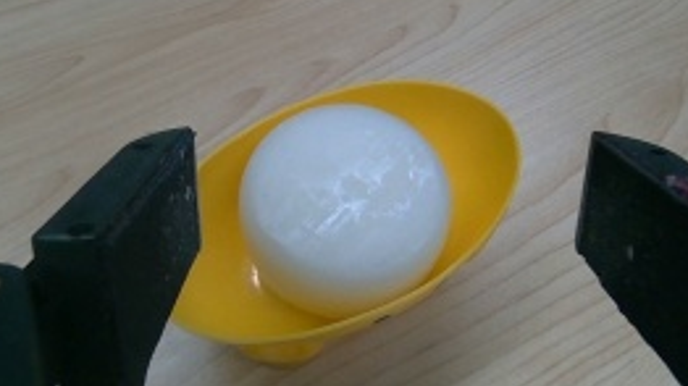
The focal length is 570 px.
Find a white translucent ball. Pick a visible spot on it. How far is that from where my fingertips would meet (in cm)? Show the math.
Where the fingertips would meet: at (385, 166), depth ≈ 11.2 cm
White translucent ball: at (342, 185), depth ≈ 16.8 cm
Ahead = object depth − fingertip depth = 16.8 − 11.2 = 5.6 cm
Right of the fingertips ≈ -0.7 cm
Down from the fingertips ≈ 0.9 cm
Total distance = √(ahead² + right² + down²) = √(5.6² + (-0.7)² + 0.9²) = 5.7 cm
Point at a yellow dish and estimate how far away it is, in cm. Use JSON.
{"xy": [229, 311], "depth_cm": 17.4}
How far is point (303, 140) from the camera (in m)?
0.18
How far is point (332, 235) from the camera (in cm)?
16.1
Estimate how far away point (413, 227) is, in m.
0.16
